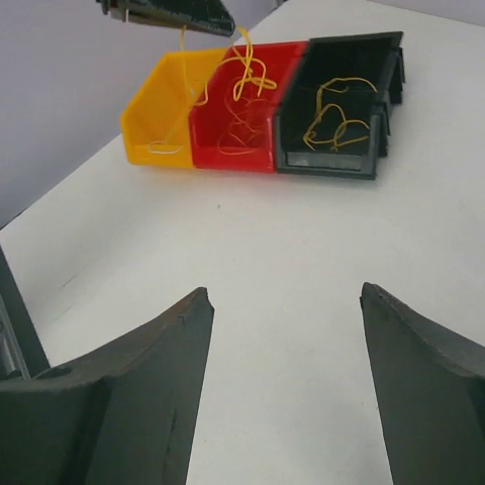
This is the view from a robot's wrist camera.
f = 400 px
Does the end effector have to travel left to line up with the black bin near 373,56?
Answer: no
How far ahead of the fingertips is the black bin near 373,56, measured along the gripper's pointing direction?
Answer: 40 centimetres
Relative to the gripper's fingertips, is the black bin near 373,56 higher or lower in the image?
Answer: higher
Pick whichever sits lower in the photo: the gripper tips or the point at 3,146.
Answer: the gripper tips
